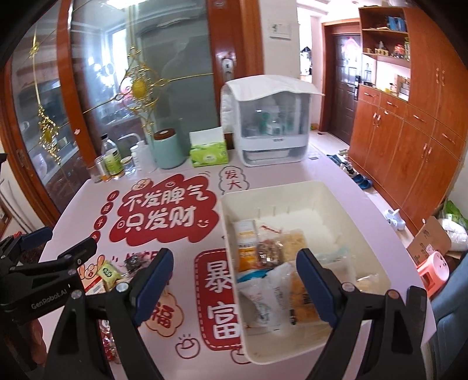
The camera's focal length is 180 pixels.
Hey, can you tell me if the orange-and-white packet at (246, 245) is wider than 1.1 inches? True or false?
true
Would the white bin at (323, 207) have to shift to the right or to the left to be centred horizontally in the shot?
left
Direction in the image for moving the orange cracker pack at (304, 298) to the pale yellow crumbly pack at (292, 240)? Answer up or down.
up
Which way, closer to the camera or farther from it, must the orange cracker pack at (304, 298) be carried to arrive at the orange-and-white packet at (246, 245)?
farther
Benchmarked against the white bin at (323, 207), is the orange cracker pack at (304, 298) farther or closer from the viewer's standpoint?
closer
